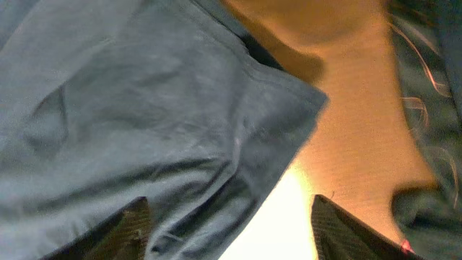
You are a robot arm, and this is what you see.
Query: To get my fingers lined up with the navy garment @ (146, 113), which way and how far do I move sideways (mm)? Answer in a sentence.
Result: To be in line with the navy garment @ (146, 113), the fingertips should slide 71 mm left.
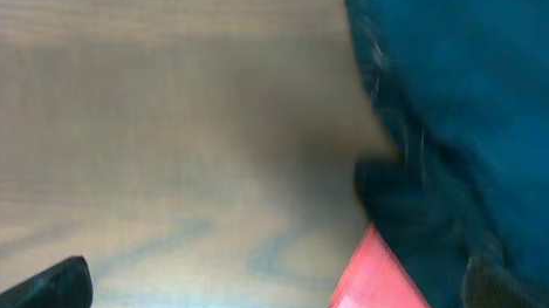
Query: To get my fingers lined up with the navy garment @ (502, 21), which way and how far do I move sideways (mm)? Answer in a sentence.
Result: To be in line with the navy garment @ (502, 21), the fingertips should slide 208 mm right.
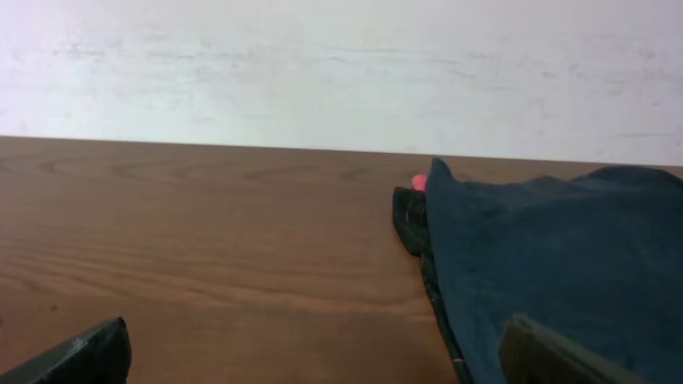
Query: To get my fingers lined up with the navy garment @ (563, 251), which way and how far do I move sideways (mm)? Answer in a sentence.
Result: To be in line with the navy garment @ (563, 251), the fingertips should slide 239 mm right.
